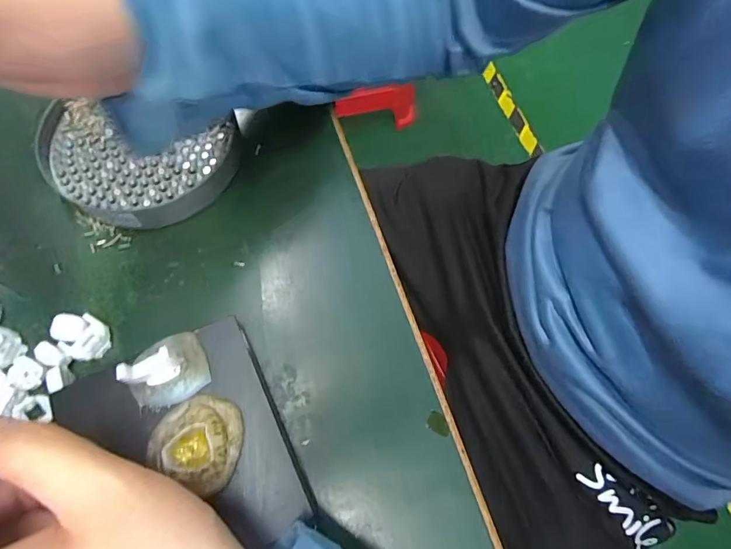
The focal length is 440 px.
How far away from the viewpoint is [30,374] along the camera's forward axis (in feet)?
0.72

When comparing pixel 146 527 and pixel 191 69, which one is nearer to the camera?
pixel 146 527

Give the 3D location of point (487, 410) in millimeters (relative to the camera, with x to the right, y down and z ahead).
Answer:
(117, 131, 419)

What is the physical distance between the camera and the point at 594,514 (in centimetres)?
36.5

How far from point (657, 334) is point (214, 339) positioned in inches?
10.07

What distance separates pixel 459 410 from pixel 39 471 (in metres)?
0.35

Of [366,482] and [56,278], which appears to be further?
[366,482]

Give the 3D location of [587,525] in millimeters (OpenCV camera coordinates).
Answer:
(183, 208, 361)

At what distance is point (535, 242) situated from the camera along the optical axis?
0.39m

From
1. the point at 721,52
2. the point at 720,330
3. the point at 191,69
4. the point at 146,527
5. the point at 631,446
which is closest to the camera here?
the point at 146,527

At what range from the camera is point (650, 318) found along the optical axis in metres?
0.27

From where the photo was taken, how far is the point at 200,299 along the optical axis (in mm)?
259

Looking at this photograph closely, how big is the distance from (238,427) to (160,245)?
0.410 ft

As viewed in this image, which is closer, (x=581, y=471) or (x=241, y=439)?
(x=241, y=439)

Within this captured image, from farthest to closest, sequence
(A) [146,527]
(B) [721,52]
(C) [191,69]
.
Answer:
(B) [721,52], (C) [191,69], (A) [146,527]

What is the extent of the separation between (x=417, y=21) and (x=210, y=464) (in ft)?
0.88

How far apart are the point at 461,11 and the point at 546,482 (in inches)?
14.72

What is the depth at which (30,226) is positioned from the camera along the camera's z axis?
0.842 feet

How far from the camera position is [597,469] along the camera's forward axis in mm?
376

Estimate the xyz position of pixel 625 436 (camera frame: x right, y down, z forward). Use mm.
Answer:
(207, 129, 348)

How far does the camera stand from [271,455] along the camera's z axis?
0.20 m

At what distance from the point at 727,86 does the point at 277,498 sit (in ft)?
0.94

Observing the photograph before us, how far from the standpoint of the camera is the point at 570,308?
342mm
